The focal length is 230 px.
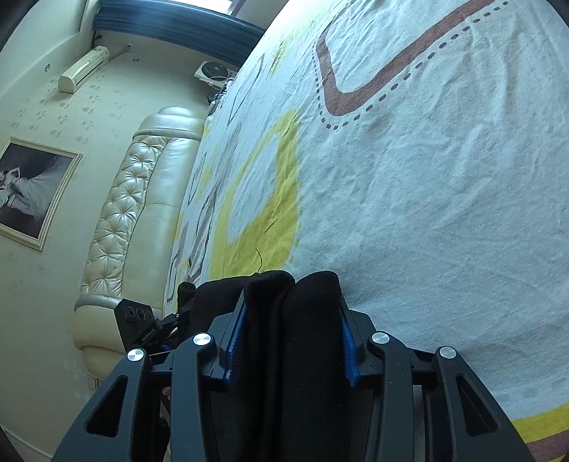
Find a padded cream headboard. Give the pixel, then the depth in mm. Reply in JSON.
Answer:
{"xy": [138, 211], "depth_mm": 1199}

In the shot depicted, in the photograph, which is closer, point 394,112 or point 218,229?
point 394,112

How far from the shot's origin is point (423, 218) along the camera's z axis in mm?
86

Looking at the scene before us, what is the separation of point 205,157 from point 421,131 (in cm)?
107.3

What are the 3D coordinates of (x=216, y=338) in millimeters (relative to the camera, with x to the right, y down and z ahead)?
(-27, 42, 82)

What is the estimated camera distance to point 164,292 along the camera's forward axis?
1061 millimetres

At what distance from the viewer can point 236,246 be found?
0.951 ft

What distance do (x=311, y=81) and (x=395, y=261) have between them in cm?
23.0

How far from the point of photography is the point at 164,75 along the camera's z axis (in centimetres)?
191.0

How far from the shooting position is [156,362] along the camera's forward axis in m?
0.066

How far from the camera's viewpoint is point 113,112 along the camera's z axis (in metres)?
1.528

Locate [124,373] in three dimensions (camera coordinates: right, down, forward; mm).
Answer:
(-53, 46, 51)

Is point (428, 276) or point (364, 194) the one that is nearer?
point (428, 276)

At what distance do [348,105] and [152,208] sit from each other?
1.372m

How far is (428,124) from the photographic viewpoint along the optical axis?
9.1 centimetres

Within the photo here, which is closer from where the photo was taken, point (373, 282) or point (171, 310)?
point (373, 282)

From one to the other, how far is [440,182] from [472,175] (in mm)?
16

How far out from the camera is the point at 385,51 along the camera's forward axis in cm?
12.6

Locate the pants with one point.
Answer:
(289,290)
